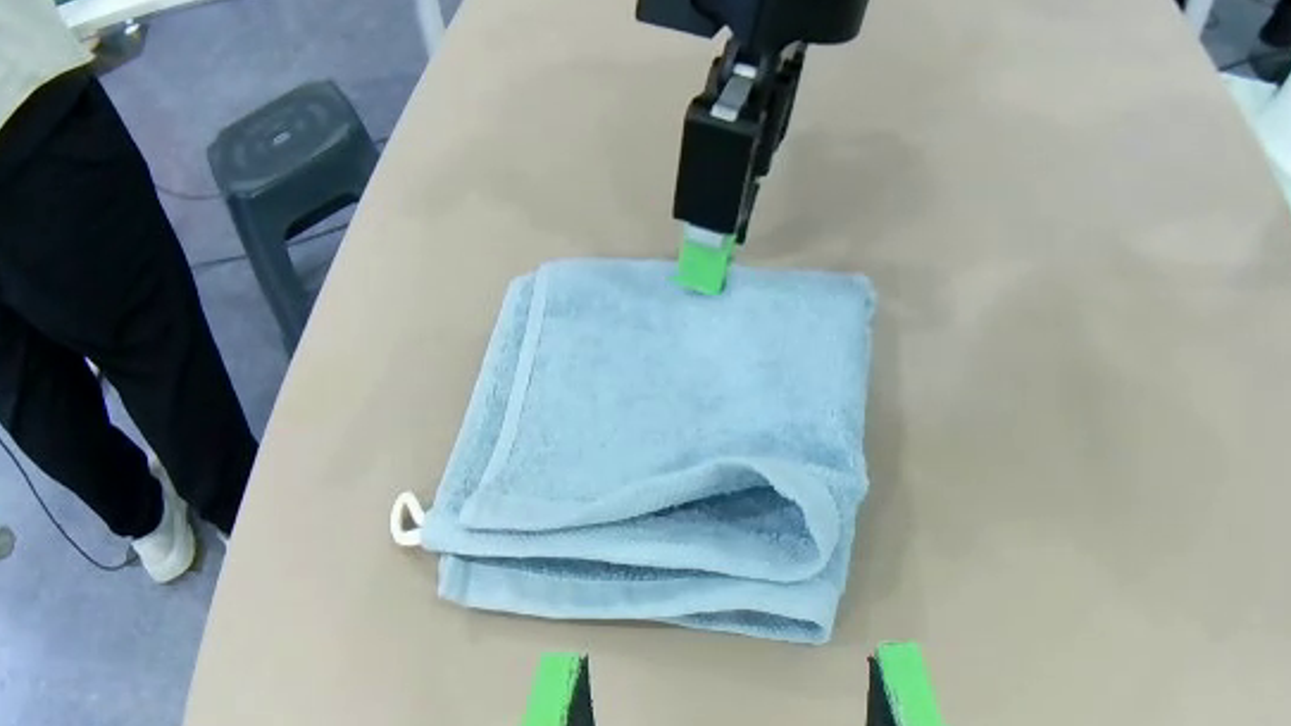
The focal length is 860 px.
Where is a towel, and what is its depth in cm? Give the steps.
Location: (653, 465)
Endpoints: (462, 423), (863, 462)
Apparent size = √((863 − 462)² + (462 − 423)²) = 403 px
Physical size ≈ 18.5 cm
Depth = focal length × physical size ÷ apparent size = 860 × 18.5 ÷ 403 = 39.5 cm
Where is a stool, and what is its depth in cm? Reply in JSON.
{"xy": [294, 160], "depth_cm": 121.7}
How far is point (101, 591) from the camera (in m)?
1.304
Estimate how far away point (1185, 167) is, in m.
0.490
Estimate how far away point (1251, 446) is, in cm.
38.2
